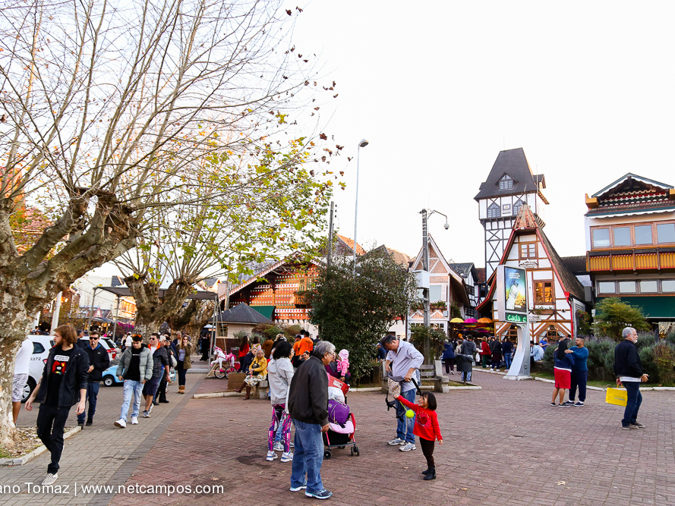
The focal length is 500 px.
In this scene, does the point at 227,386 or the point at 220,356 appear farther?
the point at 220,356

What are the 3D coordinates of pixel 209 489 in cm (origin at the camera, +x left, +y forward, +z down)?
(134, 525, 249)

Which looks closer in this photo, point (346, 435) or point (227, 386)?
point (346, 435)

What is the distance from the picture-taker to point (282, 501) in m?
4.93

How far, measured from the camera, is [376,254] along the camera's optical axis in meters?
17.4

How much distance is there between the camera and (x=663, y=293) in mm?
32024

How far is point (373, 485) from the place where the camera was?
544 cm

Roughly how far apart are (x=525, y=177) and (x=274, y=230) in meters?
50.2

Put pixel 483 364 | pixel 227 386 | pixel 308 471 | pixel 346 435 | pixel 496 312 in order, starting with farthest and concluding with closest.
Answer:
1. pixel 496 312
2. pixel 483 364
3. pixel 227 386
4. pixel 346 435
5. pixel 308 471

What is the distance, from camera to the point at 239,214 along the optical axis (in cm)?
955

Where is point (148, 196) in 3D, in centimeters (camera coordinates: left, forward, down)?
(308, 814, -92)

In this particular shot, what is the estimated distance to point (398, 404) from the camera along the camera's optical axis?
24.0 ft

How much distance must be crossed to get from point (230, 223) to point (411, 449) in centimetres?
593

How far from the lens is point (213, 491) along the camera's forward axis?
518cm

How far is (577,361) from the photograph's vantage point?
12.0 meters

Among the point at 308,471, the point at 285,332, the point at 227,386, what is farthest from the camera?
the point at 285,332

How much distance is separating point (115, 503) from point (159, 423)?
470cm

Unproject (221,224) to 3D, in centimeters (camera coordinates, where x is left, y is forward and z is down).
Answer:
(256, 1101, -64)

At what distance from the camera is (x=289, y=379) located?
6721 mm

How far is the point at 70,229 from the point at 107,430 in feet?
11.5

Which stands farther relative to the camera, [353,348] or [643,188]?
[643,188]

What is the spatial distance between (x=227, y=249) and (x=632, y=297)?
104 feet

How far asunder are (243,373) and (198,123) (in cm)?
885
